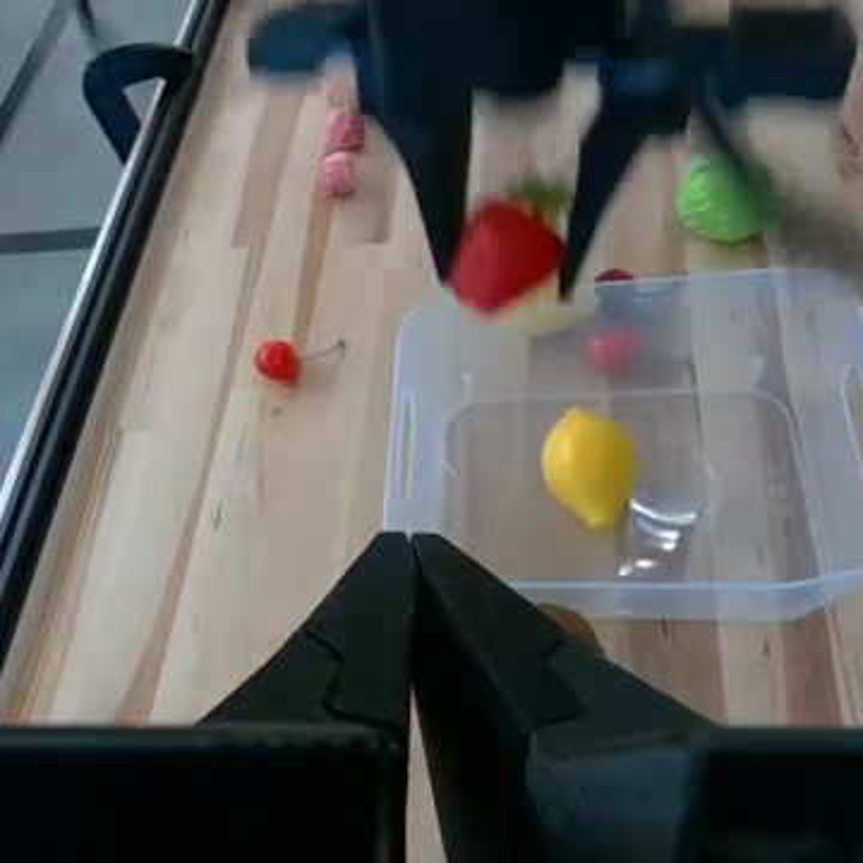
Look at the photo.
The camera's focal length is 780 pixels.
Does the cherry located at 276,360 appear on the left or right relative to the tool tip?
left
What's the depth to the cherry located at 276,360, in m?
roughly 0.454 metres
